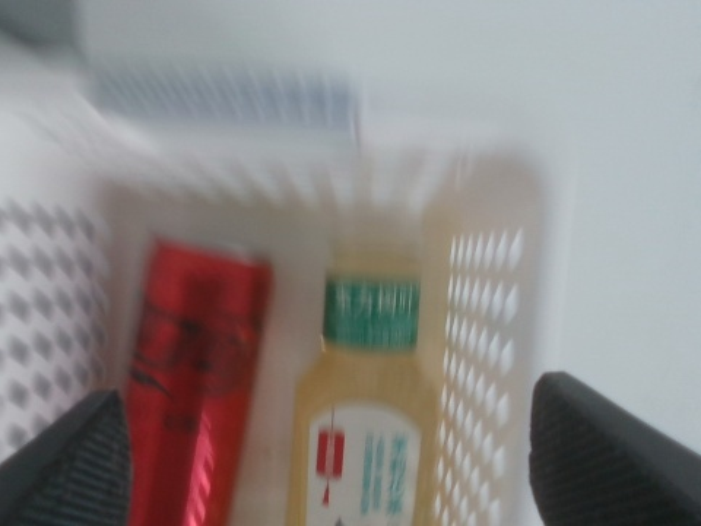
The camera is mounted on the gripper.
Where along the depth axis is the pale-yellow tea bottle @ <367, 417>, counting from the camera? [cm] 24.8 cm.
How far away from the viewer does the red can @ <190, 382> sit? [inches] 10.2 in.
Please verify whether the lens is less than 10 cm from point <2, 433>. Nope.
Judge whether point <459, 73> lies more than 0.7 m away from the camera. Nope.
